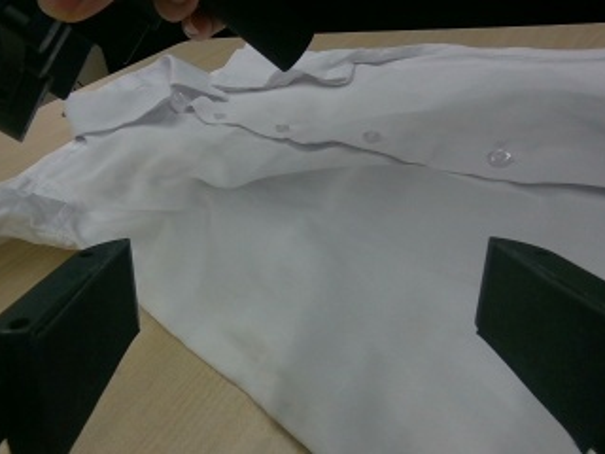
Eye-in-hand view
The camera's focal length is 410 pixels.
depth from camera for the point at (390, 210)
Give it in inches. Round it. 8 in
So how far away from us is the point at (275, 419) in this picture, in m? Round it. 0.13 m
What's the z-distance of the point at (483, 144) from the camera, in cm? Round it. 25 cm
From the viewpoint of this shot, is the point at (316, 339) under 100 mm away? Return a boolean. false
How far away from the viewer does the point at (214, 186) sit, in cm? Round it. 26 cm
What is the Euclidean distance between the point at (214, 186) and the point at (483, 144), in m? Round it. 0.16 m
